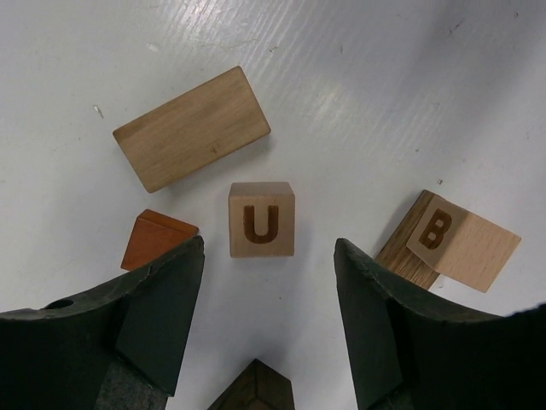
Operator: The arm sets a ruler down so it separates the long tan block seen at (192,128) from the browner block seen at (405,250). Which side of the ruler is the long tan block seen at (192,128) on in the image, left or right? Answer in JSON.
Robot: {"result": "left"}
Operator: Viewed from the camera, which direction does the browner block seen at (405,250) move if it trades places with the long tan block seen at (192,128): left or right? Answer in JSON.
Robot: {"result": "left"}
